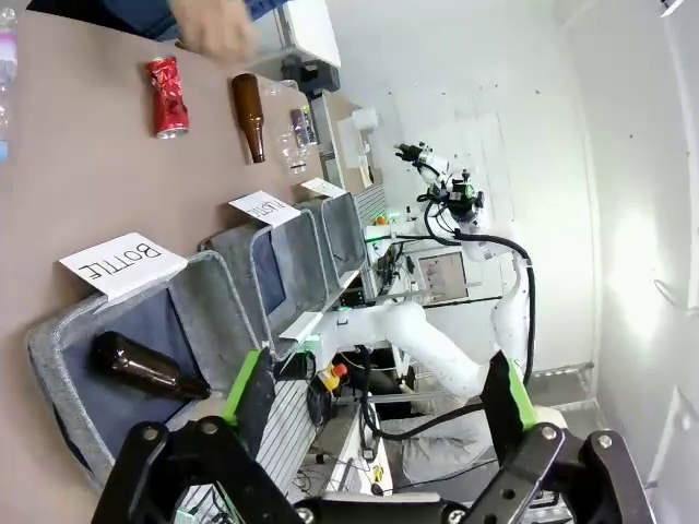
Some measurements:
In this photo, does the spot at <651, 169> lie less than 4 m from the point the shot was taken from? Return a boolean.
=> True
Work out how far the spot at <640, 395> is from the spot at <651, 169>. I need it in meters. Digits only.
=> 1.76
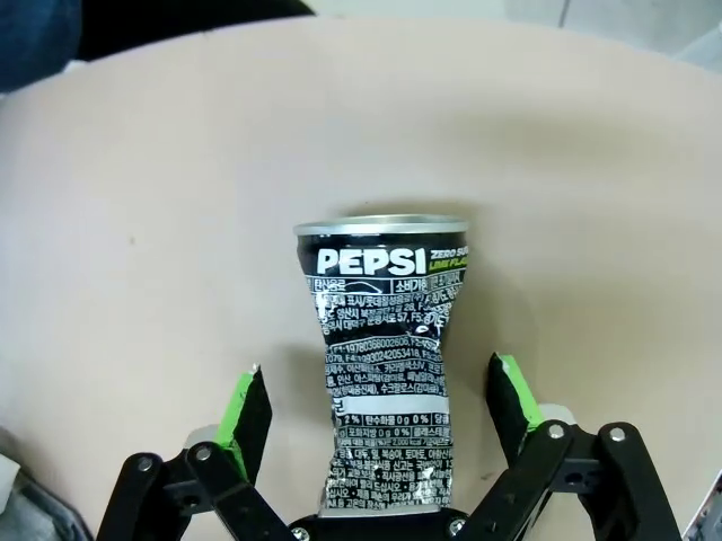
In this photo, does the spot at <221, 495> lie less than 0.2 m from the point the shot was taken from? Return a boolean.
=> True
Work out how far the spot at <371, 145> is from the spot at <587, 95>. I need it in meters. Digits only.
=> 0.08
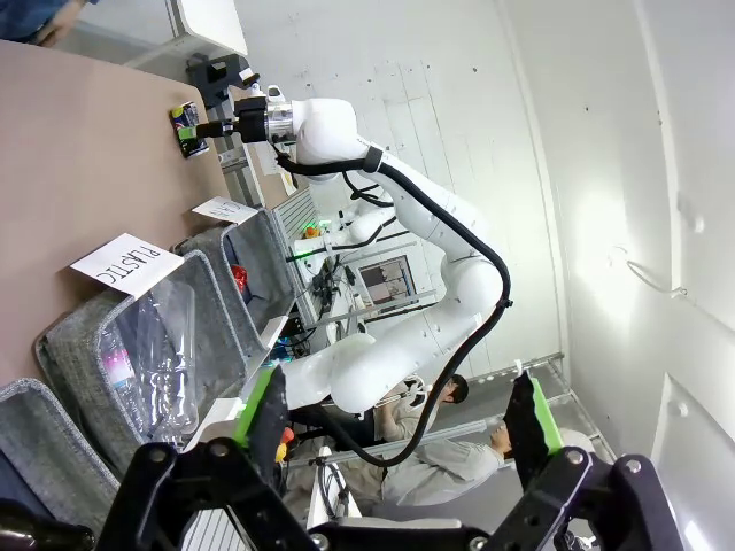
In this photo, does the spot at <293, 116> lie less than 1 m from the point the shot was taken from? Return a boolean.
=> True
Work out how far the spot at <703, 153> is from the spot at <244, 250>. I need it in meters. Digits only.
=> 1.92
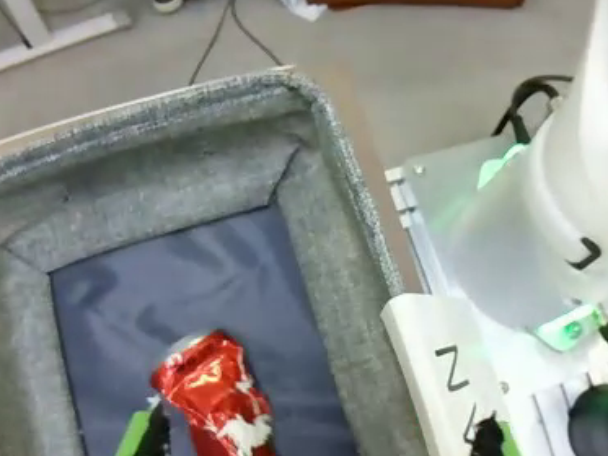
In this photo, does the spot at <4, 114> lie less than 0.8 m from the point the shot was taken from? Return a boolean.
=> False
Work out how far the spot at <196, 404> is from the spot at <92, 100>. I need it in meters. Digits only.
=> 1.29
